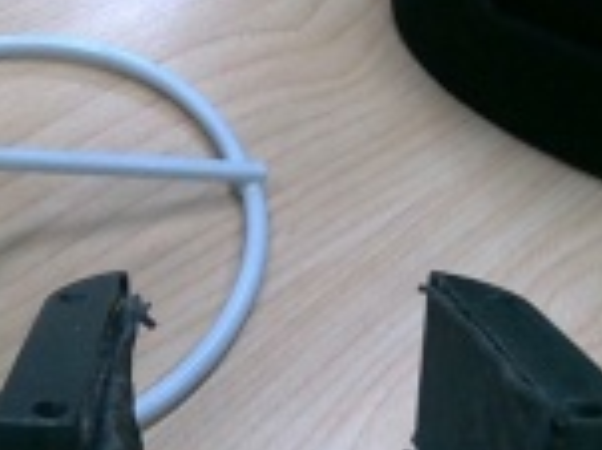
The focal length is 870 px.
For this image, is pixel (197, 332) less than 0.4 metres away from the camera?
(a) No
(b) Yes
b
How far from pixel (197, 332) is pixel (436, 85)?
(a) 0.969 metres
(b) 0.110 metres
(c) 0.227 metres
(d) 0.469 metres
b
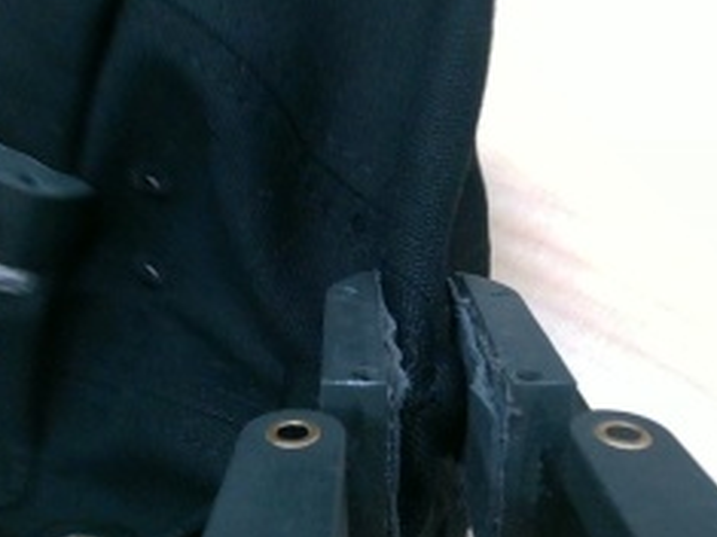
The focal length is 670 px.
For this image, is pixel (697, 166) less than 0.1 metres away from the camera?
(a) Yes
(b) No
b
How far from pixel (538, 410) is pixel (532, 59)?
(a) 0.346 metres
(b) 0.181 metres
b
